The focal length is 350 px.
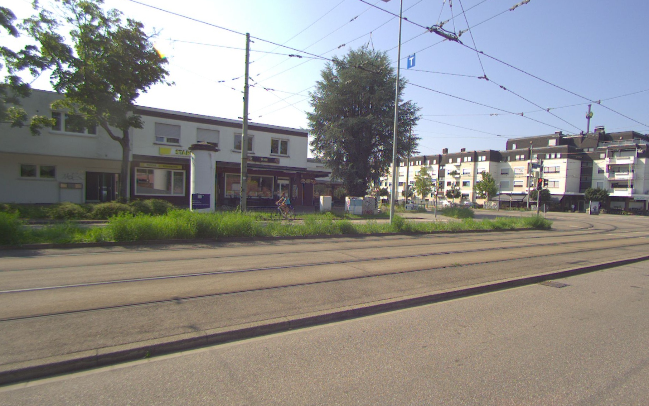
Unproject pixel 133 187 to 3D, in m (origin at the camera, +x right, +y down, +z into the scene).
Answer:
(-14.34, -1.13, 26.47)

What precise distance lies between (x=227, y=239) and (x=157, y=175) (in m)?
25.8

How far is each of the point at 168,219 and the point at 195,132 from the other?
18.4m

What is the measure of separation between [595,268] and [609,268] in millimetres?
315

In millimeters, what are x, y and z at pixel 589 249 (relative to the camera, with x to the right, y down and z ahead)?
(8497, 1439, 11259)

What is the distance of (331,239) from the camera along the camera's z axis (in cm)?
1144

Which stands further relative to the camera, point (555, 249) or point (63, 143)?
point (63, 143)

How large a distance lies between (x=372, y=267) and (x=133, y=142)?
23.0m

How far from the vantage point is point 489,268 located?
25.2 feet

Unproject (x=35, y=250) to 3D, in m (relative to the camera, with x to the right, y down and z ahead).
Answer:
(-6.43, 1.01, 7.84)

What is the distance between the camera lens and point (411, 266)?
25.2ft

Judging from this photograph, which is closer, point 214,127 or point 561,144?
point 214,127

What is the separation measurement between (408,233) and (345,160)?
1267 inches

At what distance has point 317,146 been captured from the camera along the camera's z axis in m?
45.9

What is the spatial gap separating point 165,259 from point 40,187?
22472mm

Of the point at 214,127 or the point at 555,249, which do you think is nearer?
the point at 555,249

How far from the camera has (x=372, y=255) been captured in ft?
28.7

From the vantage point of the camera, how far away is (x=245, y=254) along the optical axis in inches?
332

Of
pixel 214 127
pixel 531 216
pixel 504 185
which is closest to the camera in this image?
pixel 531 216

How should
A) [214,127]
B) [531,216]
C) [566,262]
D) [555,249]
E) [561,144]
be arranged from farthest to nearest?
[561,144]
[214,127]
[531,216]
[555,249]
[566,262]

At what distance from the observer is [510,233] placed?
51.5 feet

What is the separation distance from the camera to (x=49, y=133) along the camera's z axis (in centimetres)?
2204

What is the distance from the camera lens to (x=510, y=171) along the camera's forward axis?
253 feet
